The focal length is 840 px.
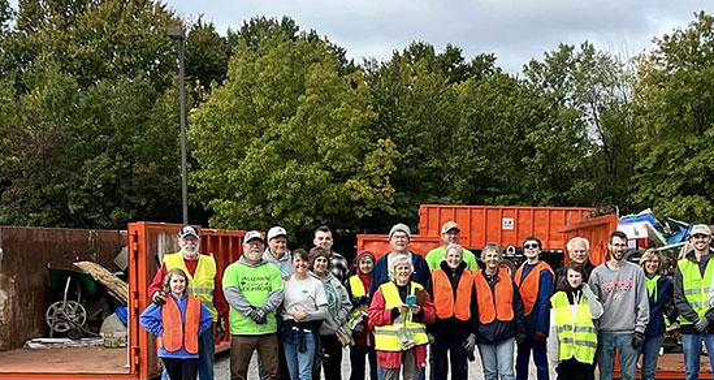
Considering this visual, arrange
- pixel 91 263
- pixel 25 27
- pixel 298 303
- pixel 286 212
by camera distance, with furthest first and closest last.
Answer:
pixel 25 27
pixel 286 212
pixel 91 263
pixel 298 303

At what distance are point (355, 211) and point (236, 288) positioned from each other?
22.8m

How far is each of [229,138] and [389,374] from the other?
24393mm

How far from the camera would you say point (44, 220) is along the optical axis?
35877 mm

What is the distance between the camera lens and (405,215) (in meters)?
33.6

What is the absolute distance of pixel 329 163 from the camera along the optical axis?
99.2ft

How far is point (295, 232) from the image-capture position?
31076 millimetres

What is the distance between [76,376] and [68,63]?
42926 mm

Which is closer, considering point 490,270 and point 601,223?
point 490,270

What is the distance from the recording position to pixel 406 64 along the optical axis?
41.3 meters

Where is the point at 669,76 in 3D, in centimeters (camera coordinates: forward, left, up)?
(3148, -1181, 430)

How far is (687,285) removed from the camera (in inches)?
311

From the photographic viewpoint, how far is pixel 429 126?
36.3 m

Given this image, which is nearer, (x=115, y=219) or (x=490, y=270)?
(x=490, y=270)

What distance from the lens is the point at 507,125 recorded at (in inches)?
1334

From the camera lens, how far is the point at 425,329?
785 cm

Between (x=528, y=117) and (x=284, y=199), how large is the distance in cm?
1117

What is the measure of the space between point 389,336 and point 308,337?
2.58 ft

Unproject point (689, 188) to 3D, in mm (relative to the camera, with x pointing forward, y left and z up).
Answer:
(31221, -12551, 76)

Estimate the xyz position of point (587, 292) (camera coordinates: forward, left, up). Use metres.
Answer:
(7.35, -2.04, -0.90)

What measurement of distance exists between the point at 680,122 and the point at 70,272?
25.1 metres

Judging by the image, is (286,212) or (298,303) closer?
(298,303)

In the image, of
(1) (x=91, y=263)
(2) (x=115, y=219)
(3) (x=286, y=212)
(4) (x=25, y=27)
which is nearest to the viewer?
(1) (x=91, y=263)
